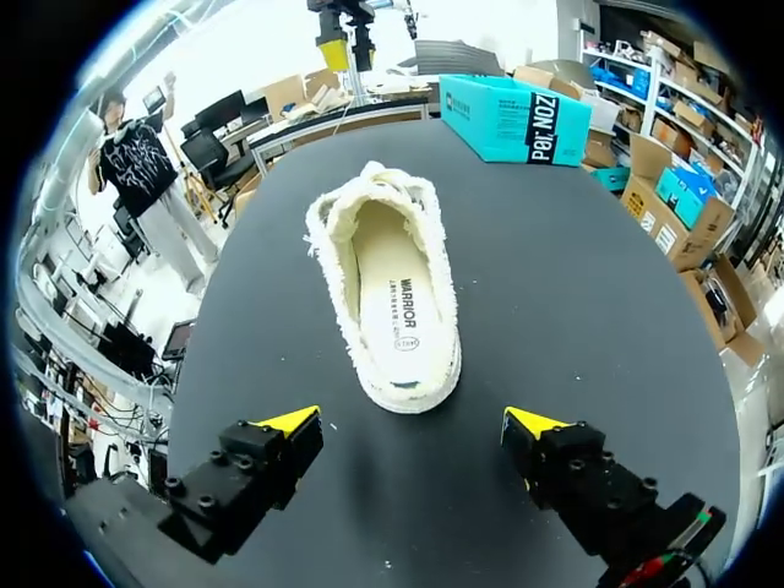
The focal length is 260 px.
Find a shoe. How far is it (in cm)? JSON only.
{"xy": [396, 268], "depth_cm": 21.6}
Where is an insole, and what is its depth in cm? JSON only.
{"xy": [401, 337], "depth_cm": 18.9}
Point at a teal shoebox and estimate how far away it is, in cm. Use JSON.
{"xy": [512, 121], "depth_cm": 31.2}
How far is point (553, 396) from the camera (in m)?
0.170
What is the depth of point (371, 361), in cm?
15.5
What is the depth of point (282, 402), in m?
0.190
